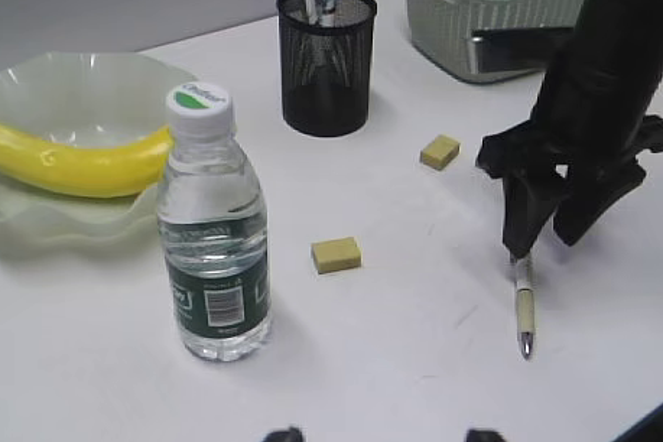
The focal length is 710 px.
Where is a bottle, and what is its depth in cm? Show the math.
Pixel: (210, 204)
Edges: (159, 223), (266, 219)
Apparent span = sqrt((266 - 159)**2 + (223 - 219)**2) = 107 px
Real span ~ 5.5 cm
Distance = focal length * real span / apparent span = 710 * 5.5 / 107 = 36.5 cm
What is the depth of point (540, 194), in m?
0.437
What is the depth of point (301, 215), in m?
0.545
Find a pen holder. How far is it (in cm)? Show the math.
Pixel: (328, 52)
Edges: (281, 63), (369, 59)
Apparent span = sqrt((369 - 281)**2 + (63 - 59)**2) = 88 px
Real span ~ 7.3 cm
Distance = focal length * real span / apparent span = 710 * 7.3 / 88 = 58.9 cm
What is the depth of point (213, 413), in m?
0.415
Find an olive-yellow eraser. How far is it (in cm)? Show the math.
Pixel: (338, 254)
Edges: (314, 259), (359, 251)
Apparent span = sqrt((359 - 314)**2 + (259 - 251)**2) = 46 px
Real span ~ 3.3 cm
Distance = focal length * real span / apparent span = 710 * 3.3 / 46 = 50.9 cm
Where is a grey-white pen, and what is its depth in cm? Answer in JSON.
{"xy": [520, 265], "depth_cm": 50.7}
